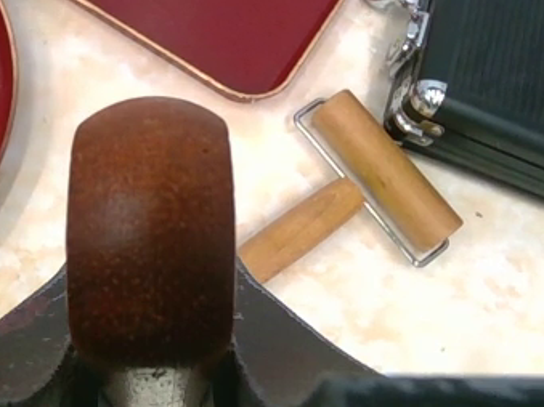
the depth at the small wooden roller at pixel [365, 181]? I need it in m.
I'd estimate 0.423 meters.
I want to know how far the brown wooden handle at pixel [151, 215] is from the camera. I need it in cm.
About 6.8 centimeters.
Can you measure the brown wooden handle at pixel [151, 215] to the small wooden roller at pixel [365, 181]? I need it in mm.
About 361 millimeters.
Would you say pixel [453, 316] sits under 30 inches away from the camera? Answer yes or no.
yes
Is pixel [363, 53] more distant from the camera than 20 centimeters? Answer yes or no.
yes
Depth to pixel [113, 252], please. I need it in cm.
6.8 centimeters or so.
